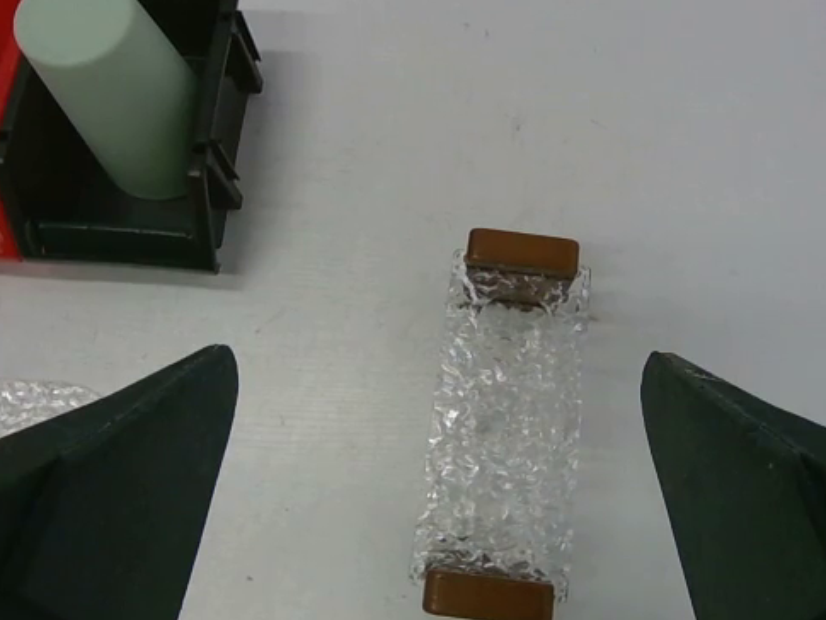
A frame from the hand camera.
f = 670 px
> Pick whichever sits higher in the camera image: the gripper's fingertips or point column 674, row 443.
the gripper's fingertips
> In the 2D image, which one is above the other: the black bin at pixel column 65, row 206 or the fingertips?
the black bin at pixel column 65, row 206
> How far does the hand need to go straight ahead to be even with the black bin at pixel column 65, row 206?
22.6 cm
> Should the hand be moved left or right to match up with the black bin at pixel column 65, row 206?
left
